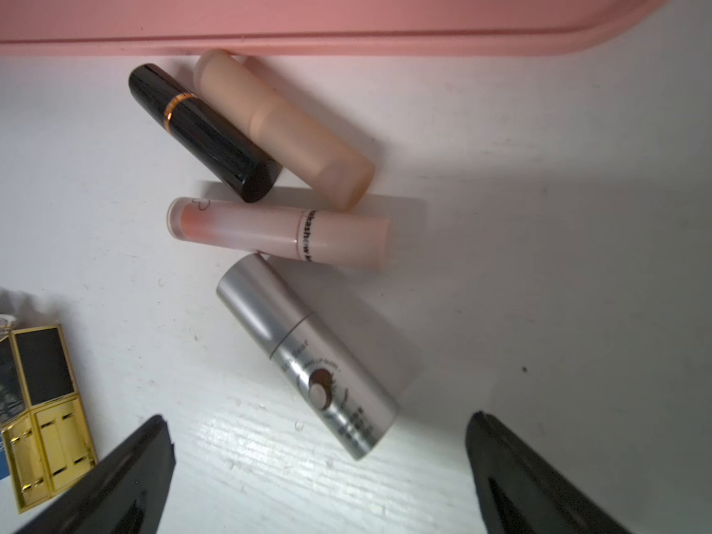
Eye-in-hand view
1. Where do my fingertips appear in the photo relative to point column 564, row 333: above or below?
below
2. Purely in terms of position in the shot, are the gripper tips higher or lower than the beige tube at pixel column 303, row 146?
lower
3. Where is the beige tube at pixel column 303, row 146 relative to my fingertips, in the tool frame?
7 millimetres to the left, 69 millimetres up, 57 millimetres forward
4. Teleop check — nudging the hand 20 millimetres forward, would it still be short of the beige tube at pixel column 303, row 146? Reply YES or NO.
YES
